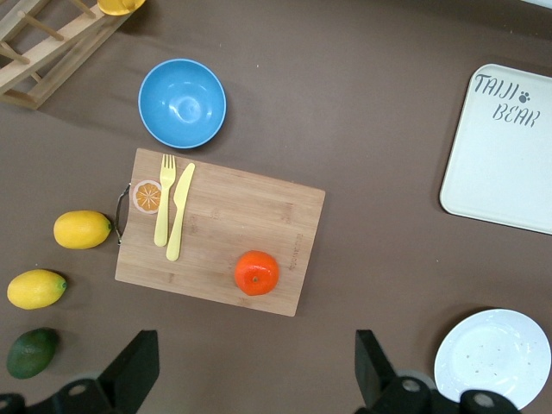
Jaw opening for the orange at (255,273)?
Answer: 7.4 centimetres
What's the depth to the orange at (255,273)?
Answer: 53.9 centimetres
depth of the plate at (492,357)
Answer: 64.7 centimetres
